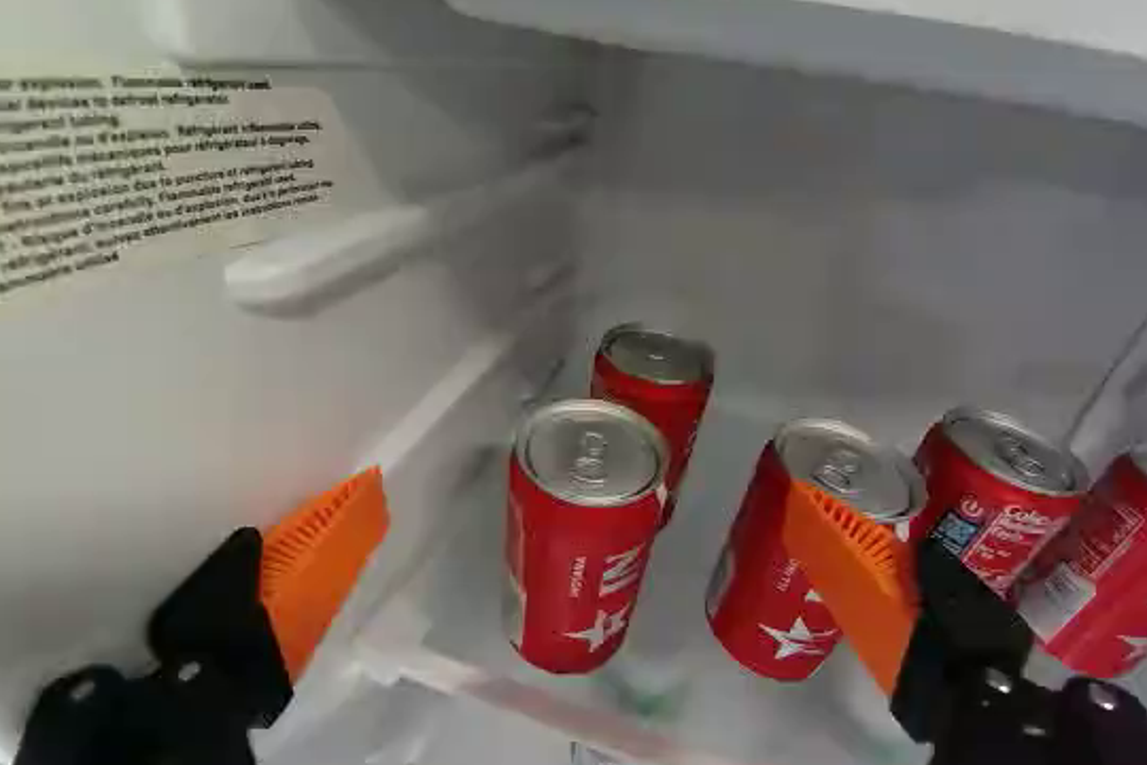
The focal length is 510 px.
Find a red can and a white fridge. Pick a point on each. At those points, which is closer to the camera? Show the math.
Red can: pixel (591, 462), depth ≈ 17.3 cm
White fridge: pixel (888, 137), depth ≈ 29.4 cm
Compare the depths: 17.3 < 29.4
Closer: red can
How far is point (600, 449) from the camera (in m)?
0.178
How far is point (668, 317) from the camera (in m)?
0.381
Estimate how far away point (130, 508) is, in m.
0.105
